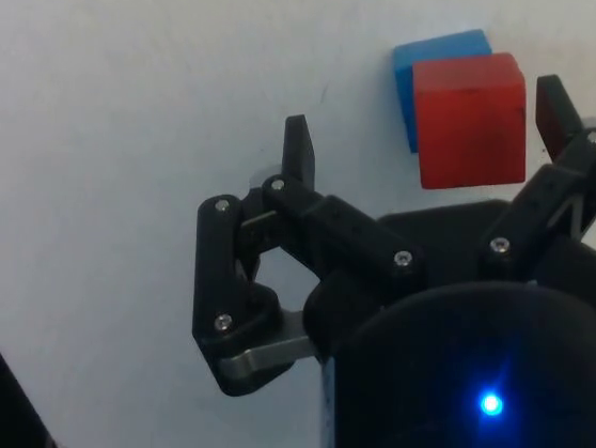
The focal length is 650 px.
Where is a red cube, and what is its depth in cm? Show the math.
Location: (471, 101)
Opposite edges: (417, 125), (525, 117)
Size in pixels = √((525 - 417)² + (125 - 117)²) = 108 px
Real size ≈ 4.6 cm
Distance from the camera = focal length · real size / size in pixels = 650 · 4.6 / 108 = 27.7 cm
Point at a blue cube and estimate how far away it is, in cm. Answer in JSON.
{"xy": [466, 44], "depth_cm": 34.5}
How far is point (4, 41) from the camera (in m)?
0.388
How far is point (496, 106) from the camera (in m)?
0.280
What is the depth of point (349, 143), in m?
0.400
